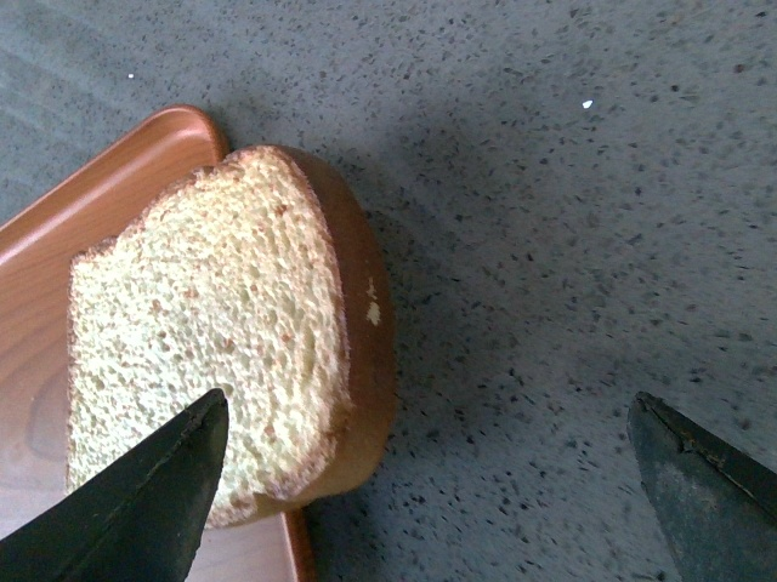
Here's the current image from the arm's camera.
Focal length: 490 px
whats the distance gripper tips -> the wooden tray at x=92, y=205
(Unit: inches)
around 8.3 in
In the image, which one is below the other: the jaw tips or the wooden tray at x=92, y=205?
the jaw tips
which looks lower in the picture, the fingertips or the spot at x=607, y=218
the fingertips
